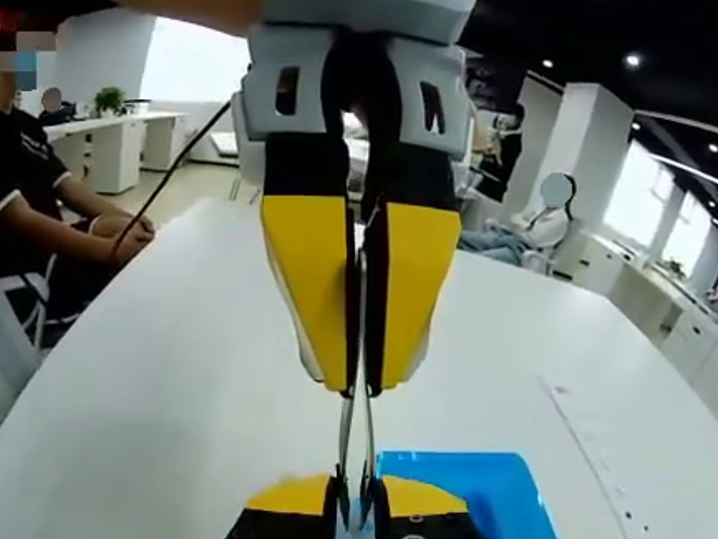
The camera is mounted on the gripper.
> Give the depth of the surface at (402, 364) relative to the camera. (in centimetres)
Looks like 8.1 cm.
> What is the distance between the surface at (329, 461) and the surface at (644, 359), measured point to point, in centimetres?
Roughly 77.3 cm.
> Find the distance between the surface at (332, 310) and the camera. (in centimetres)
Maybe 7.9 cm.
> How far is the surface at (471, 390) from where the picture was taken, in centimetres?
35.5 cm, roughly.
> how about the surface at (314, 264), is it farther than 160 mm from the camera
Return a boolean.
false
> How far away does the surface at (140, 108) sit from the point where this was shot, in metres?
The surface at (140, 108) sits about 3.454 m away.
